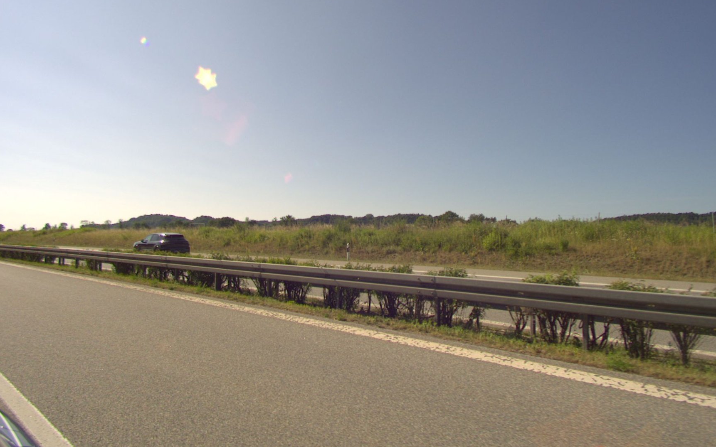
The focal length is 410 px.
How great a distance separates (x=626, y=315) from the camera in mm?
4596

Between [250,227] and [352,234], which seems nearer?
[352,234]

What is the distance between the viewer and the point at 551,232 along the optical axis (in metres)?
24.4

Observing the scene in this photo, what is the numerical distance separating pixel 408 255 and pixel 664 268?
12486 mm

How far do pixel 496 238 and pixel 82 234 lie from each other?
221ft

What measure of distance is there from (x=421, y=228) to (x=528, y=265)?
8.56 m

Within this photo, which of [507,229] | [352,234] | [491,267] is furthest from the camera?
[352,234]

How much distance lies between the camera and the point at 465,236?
25865 mm

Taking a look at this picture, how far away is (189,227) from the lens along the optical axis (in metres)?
49.6

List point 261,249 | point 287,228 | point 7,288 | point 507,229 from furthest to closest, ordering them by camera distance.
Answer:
point 287,228 → point 261,249 → point 507,229 → point 7,288

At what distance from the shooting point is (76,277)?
12937mm

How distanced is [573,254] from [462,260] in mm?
5500

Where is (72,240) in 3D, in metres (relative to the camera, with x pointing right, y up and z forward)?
(-43.76, -2.58, 61.51)

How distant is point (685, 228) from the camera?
21.4m

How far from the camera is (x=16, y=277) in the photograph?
13.1 m

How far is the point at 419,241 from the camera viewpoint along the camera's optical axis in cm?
2626

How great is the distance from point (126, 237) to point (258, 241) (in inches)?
1085

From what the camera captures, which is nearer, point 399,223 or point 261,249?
point 399,223

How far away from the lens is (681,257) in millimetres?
18699

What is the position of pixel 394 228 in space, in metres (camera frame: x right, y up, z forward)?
(2.65, -0.37, 30.72)

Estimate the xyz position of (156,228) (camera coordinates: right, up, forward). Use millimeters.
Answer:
(-26909, -677, 54039)

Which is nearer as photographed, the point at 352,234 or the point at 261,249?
the point at 352,234

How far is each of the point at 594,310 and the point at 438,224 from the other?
25.7 metres
